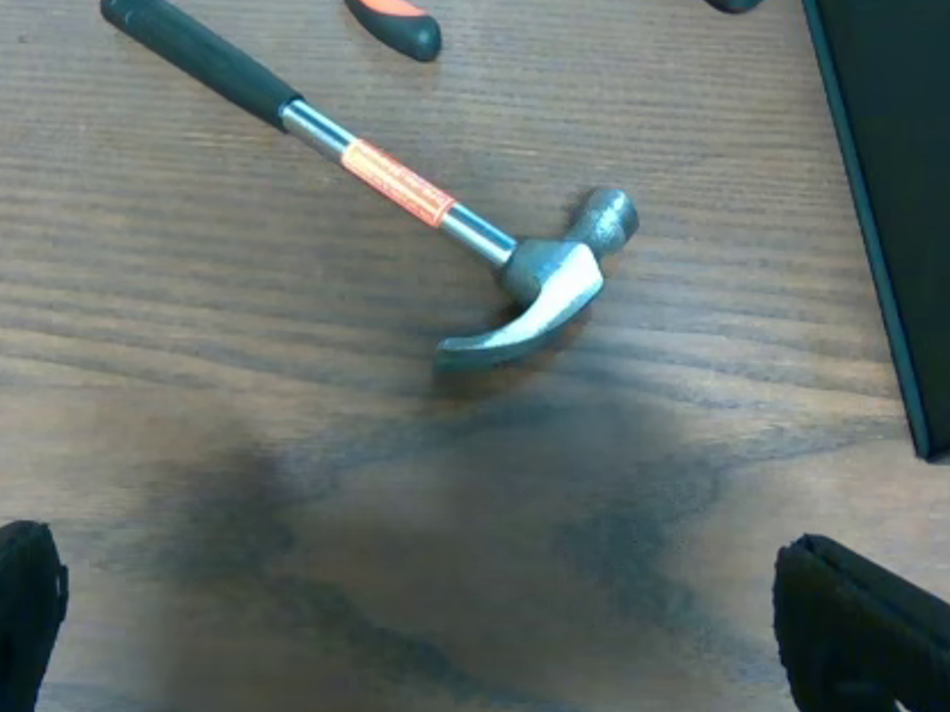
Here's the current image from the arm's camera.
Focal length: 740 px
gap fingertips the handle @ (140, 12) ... 209 mm.
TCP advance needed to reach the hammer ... 98 mm.
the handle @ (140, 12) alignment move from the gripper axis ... Left: 90 mm, up: 54 mm.
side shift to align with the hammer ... Right: 31 mm.
